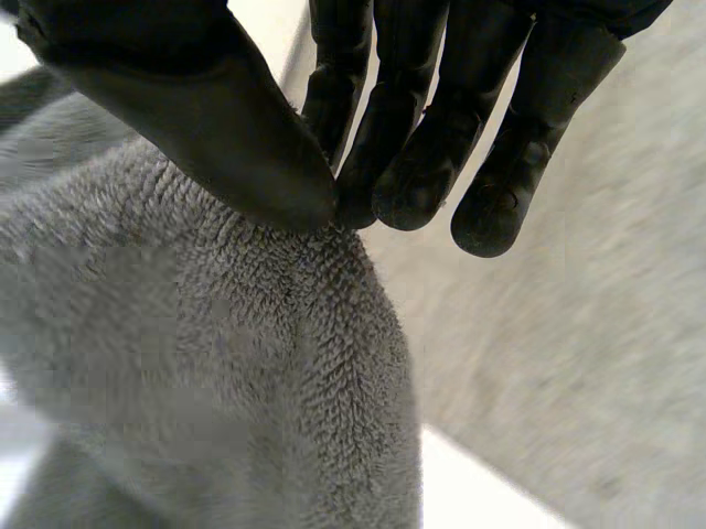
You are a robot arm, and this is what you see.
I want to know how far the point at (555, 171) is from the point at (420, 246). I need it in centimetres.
22.2 centimetres
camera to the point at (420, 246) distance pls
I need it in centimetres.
70.0 centimetres
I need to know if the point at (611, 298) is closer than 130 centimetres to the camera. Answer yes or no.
yes
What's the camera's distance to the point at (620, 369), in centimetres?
53.4 centimetres
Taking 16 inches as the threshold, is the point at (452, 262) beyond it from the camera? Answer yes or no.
yes
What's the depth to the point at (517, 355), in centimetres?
60.4 centimetres
